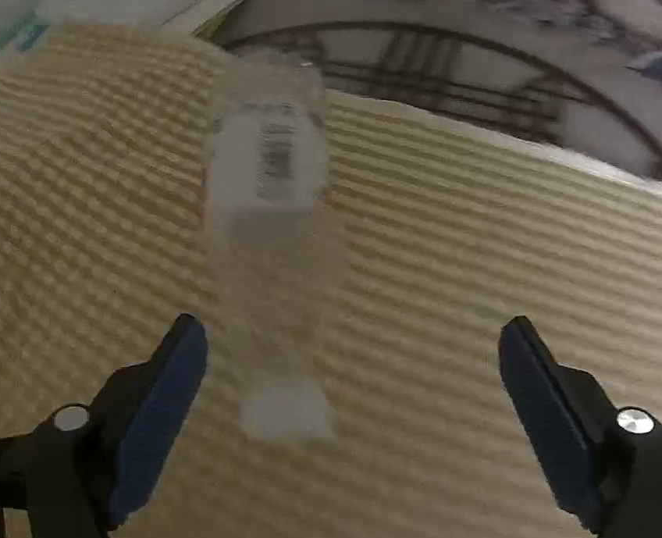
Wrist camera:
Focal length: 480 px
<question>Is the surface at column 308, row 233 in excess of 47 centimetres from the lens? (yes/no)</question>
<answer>no</answer>
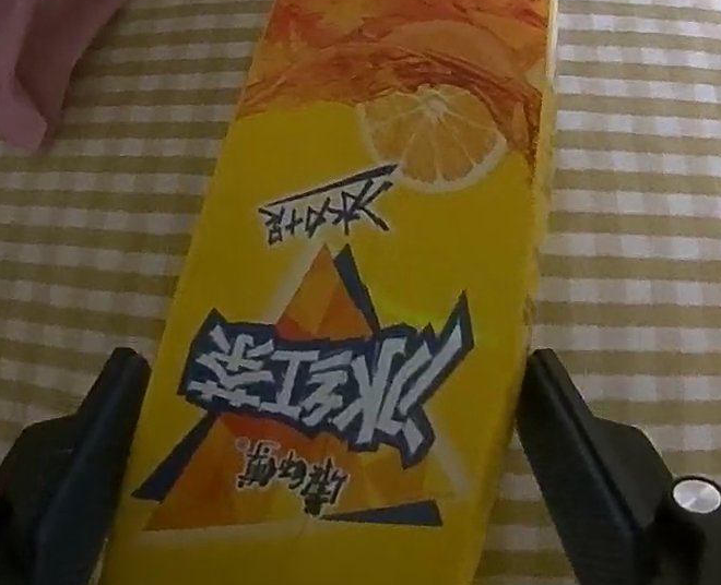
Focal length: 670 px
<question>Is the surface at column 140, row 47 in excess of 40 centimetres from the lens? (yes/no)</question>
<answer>no</answer>
